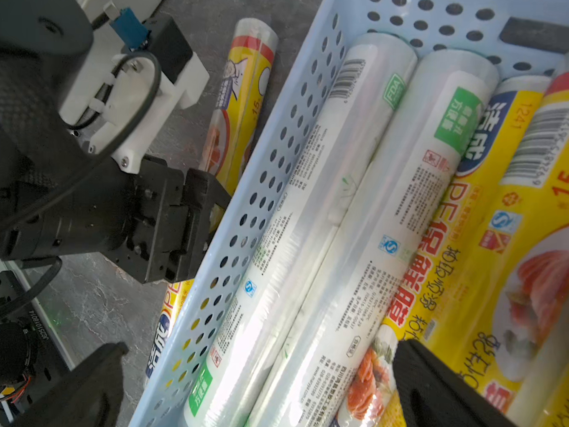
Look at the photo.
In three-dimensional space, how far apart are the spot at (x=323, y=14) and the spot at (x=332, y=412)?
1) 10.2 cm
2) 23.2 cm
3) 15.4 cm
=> 2) 23.2 cm
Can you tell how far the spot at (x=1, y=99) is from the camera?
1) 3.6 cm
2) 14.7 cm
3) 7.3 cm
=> 3) 7.3 cm
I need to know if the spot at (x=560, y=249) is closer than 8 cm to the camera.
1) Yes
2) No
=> 2) No
